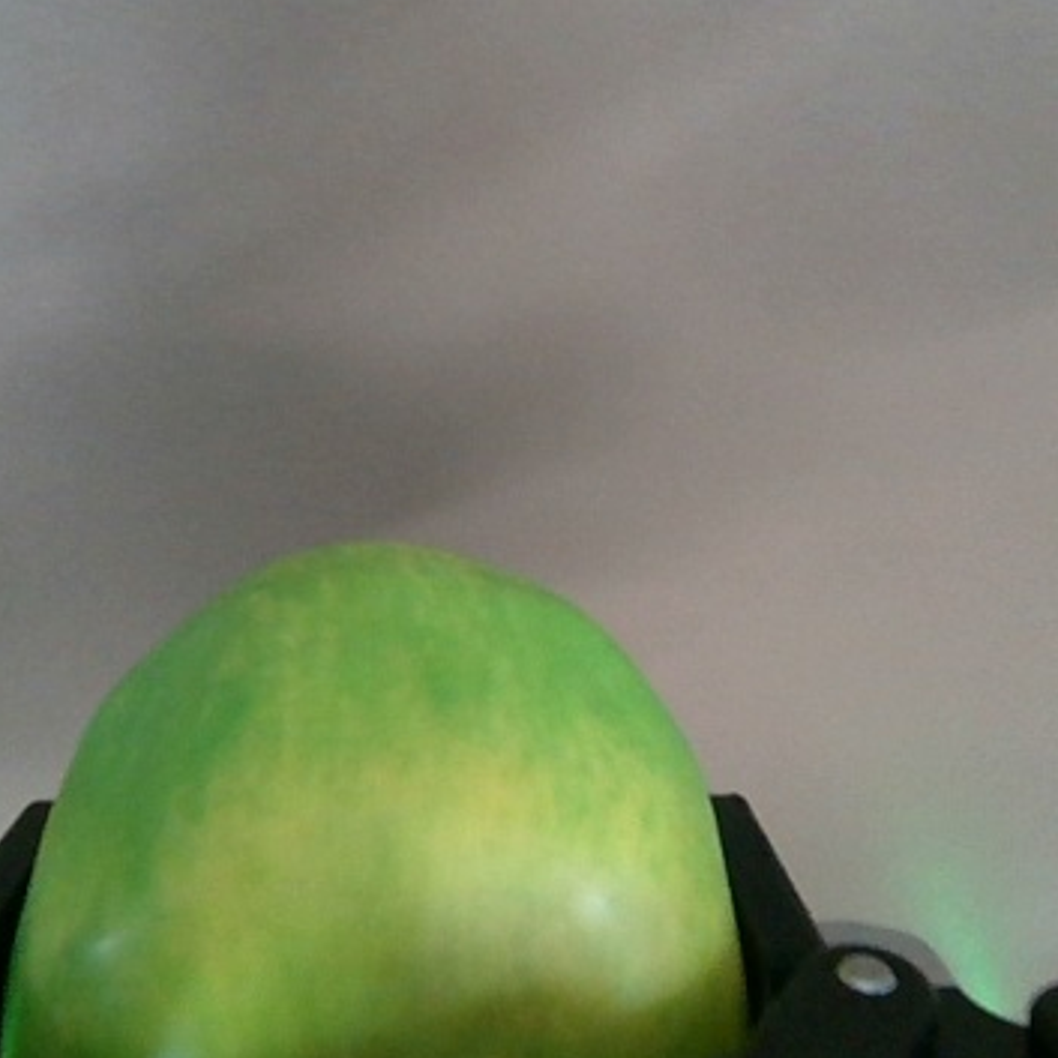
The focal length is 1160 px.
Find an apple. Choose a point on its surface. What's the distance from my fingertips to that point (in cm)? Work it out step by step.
Where the fingertips would meet: at (389, 828), depth ≈ 16.4 cm
Apple: at (382, 858), depth ≈ 10.2 cm
Forward = object depth - fingertip depth = 10.2 - 16.4 = -6.2 cm
Right of the fingertips ≈ 0.3 cm
Down from the fingertips ≈ -2.0 cm
Straight-line distance = √(forward² + right² + down²) = √((-6.2)² + 0.3² + (-2.0)²) = 6.5 cm
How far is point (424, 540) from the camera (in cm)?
30.3
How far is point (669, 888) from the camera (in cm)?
11.0
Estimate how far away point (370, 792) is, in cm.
10.5
